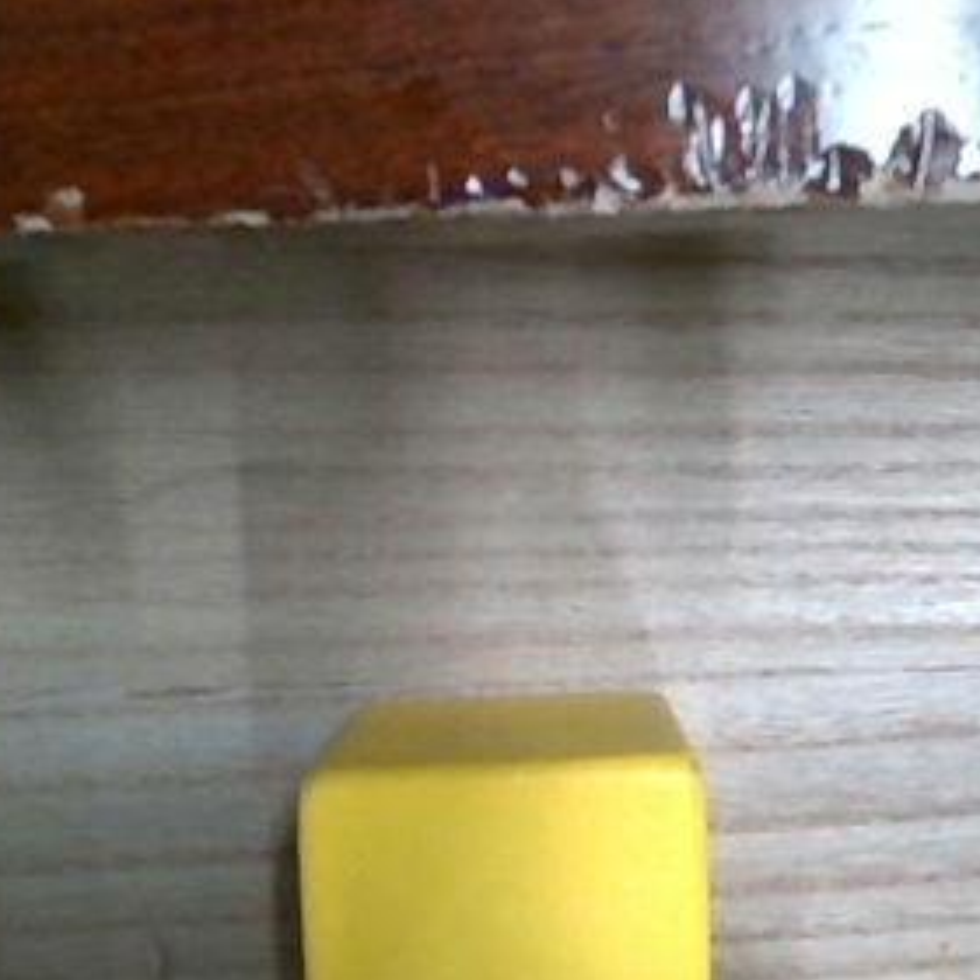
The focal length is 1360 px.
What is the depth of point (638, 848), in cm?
16.3
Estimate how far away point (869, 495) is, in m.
0.209
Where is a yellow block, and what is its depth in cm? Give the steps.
Pixel: (505, 848)
Edges: (307, 930), (709, 916)
Apparent size = √((709 − 307)² + (930 − 916)²) = 402 px
True size ≈ 4.8 cm
Distance from the camera = focal length × true size ÷ apparent size = 1360 × 4.8 ÷ 402 = 16.2 cm
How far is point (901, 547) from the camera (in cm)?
21.1
